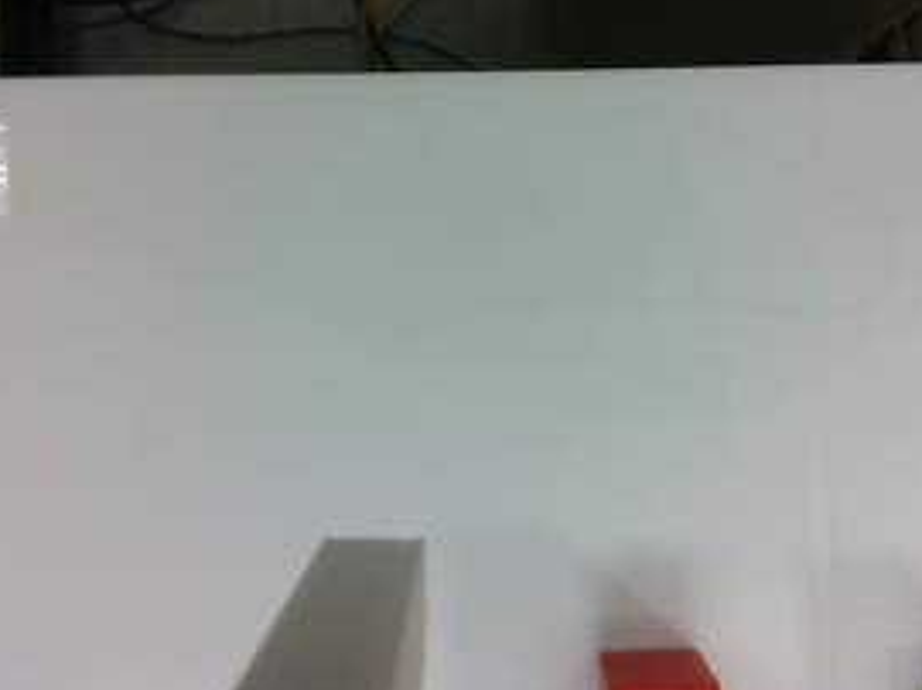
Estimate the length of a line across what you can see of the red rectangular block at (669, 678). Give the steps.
Real span ≈ 2.9 cm
Endpoints: (602, 678), (715, 678)
Span in the image = 715 − 602 = 113 px
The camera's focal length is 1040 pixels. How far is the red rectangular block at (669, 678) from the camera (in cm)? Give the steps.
Depth = focal length × real span / span in the image = 1040 × 2.9 / 113 = 26.7 cm
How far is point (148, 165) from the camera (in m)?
0.292
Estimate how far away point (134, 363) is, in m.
0.292
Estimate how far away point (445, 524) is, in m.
0.293
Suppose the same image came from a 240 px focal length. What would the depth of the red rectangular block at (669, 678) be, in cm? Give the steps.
Depth = focal length × real span / span in the image = 240 × 2.9 / 113 = 6.2 cm
